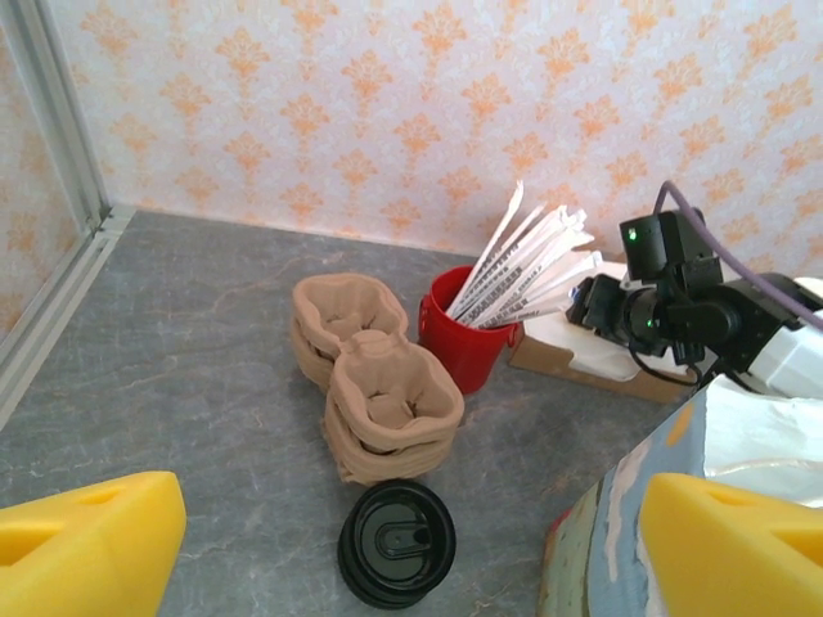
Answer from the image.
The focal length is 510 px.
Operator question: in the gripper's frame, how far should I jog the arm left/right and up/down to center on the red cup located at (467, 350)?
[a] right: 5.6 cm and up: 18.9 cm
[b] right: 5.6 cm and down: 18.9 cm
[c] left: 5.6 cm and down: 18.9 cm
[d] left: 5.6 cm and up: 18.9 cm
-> b
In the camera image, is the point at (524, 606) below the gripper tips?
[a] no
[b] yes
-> b
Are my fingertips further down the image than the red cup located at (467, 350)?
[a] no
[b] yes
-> b
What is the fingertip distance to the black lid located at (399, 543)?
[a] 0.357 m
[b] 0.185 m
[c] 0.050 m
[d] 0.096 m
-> a
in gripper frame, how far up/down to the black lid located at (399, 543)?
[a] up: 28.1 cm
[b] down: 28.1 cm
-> b
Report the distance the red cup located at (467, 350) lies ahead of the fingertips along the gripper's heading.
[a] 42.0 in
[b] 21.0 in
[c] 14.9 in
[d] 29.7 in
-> c
